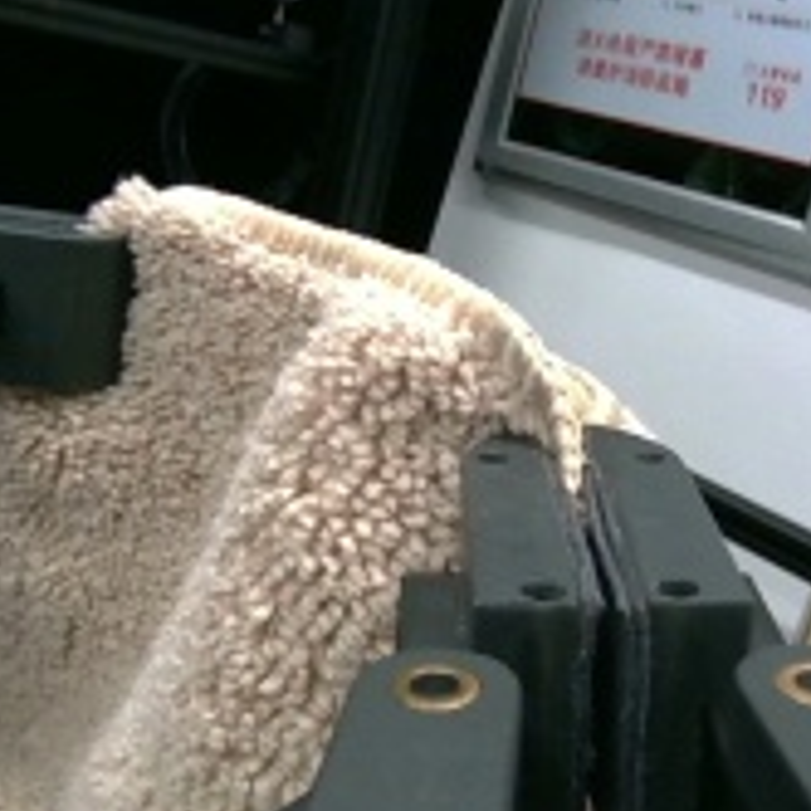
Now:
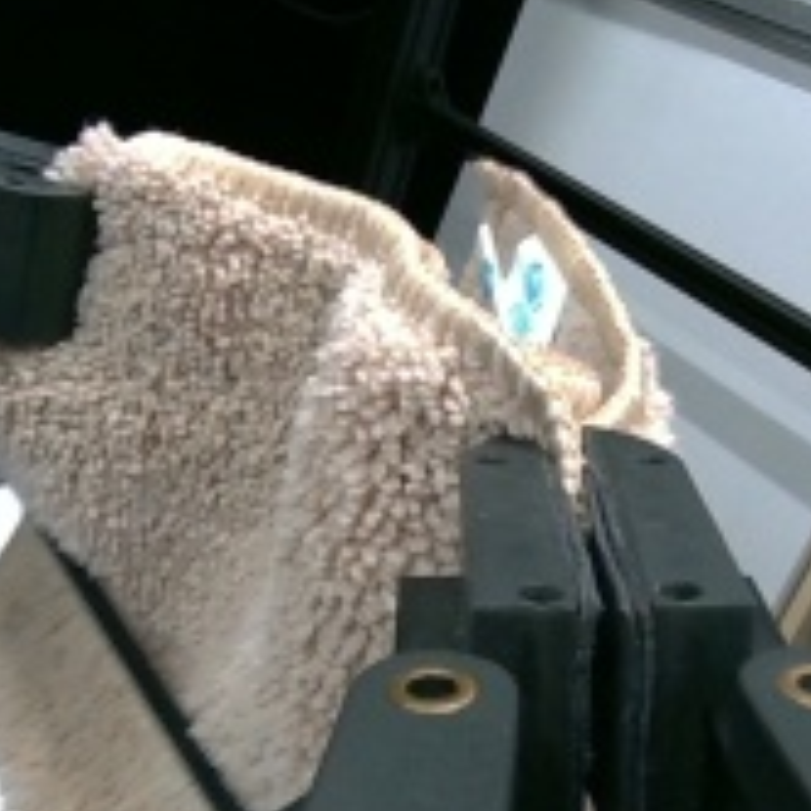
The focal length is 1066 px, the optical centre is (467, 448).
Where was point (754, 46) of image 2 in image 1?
[660, 241]
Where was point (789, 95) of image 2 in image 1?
[697, 284]
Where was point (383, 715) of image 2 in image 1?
on the gripper
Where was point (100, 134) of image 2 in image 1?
moved
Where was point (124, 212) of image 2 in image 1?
moved
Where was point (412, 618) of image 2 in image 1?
on the gripper
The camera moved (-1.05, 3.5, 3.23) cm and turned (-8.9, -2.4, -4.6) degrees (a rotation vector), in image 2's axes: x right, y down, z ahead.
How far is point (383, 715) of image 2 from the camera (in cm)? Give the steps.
In image 1: it moves with the camera, so can't triangulate
Depth by eye: about 6.7 cm
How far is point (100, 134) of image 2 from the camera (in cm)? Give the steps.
In image 1: it moved, so can't triangulate
Depth by eye: about 15.3 cm
